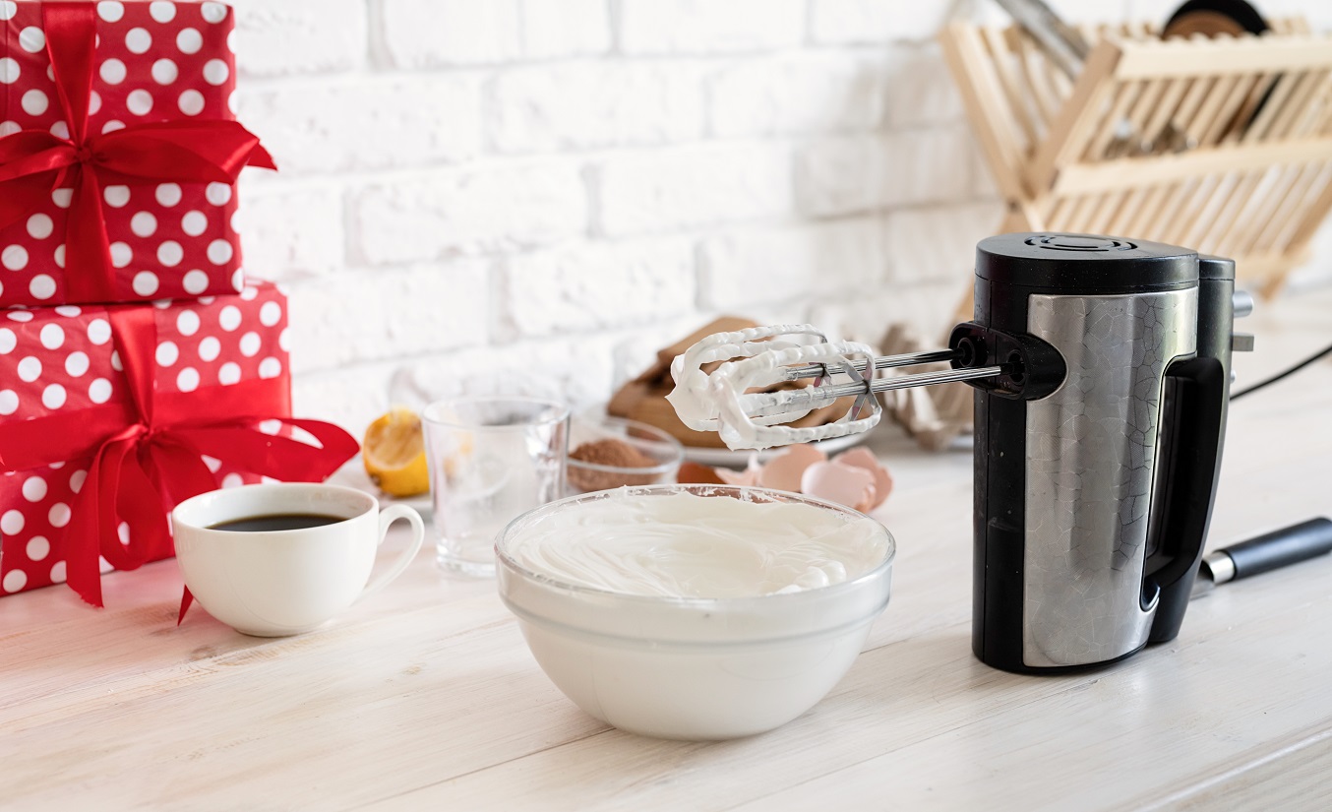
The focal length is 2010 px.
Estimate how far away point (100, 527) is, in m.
1.061
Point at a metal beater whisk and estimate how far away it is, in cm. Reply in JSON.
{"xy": [793, 364], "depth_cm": 89.1}
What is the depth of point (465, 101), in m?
1.326
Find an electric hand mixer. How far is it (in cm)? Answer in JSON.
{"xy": [1042, 429], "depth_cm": 94.1}
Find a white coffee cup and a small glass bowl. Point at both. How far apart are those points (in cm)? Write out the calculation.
White coffee cup: pixel (286, 557), depth: about 98.9 cm
Small glass bowl: pixel (614, 472), depth: about 122.2 cm
Difference in the image plane: about 15.9 cm
Depth difference = 122.2 - 98.9 = 23.3 cm
Total distance = sqrt(difference in the image plane^2 + depth difference^2) = sqrt(15.9^2 + 23.3^2) = 28.2 cm
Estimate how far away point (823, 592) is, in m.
0.868
